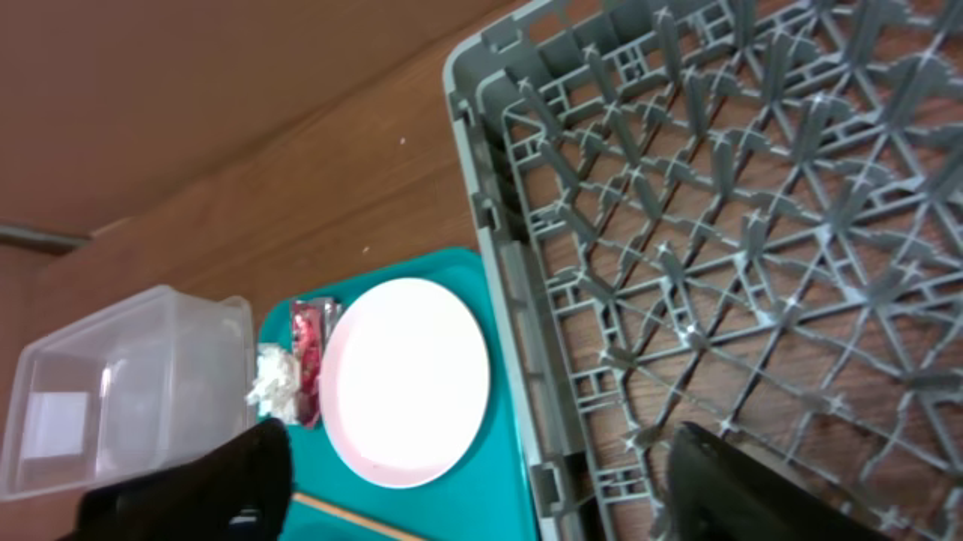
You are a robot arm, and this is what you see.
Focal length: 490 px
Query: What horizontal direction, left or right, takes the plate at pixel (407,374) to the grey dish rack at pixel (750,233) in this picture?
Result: right
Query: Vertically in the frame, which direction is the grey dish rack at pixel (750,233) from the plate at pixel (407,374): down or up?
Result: up
